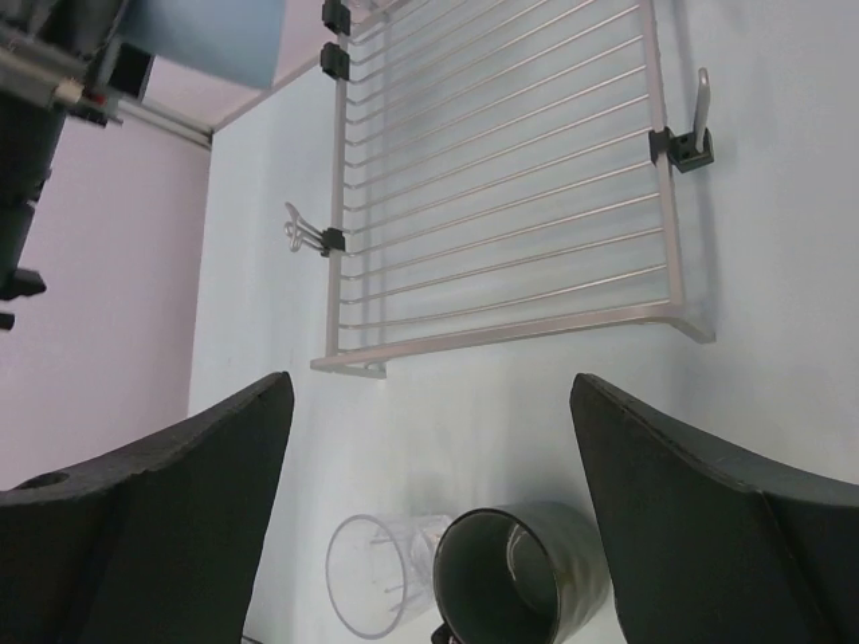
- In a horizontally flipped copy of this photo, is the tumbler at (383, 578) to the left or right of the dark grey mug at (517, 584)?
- right
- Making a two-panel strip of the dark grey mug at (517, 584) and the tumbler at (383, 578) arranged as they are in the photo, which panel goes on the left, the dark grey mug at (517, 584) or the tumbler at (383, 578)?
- the tumbler
